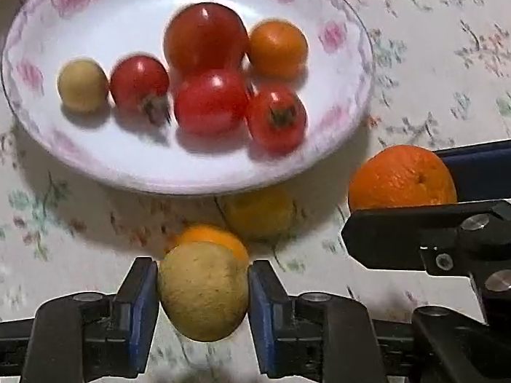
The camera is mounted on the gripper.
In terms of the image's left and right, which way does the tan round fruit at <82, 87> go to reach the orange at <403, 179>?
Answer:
Right
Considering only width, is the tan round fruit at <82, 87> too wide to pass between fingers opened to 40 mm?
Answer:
Nope
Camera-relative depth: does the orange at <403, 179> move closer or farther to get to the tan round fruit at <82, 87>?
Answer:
Farther
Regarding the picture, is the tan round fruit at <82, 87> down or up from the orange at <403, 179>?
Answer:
Up
